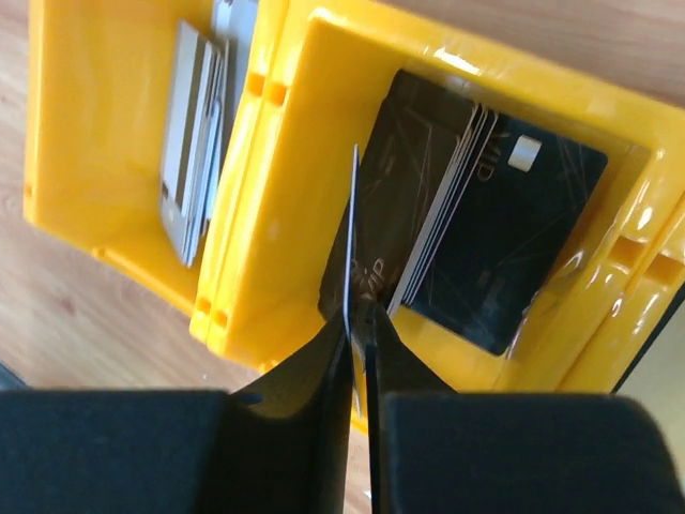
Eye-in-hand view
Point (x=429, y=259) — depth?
18.6 cm
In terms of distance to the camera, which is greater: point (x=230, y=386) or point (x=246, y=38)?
point (x=230, y=386)
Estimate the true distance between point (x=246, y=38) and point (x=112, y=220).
12.8 cm
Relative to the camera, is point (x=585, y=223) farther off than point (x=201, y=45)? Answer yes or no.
no
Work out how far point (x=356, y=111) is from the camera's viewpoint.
17.7 cm
